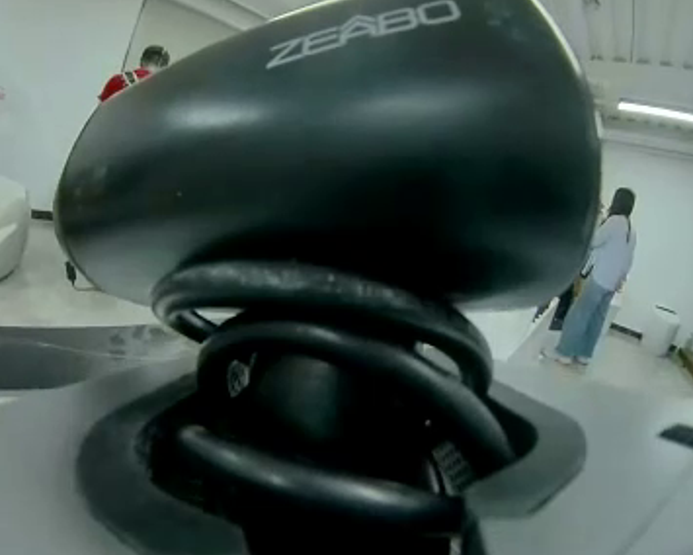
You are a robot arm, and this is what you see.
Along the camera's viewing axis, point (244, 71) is 6.6 centimeters out.
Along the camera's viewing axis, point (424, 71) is 5.7 centimeters out.
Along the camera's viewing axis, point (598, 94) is 246.4 centimeters out.
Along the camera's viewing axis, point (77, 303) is 128.2 centimeters out.
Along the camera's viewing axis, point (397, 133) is 6.1 centimeters out.
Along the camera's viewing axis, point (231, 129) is 6.7 centimeters out.
